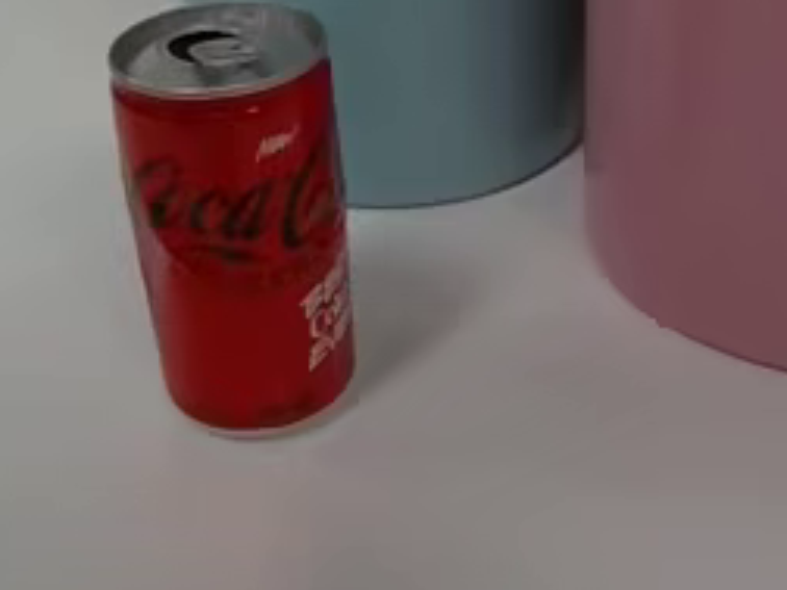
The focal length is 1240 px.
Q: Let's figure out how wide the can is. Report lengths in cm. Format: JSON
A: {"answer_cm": 5.0}
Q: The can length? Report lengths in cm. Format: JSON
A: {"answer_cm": 10.9}
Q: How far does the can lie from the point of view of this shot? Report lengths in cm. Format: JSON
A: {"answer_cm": 27.6}
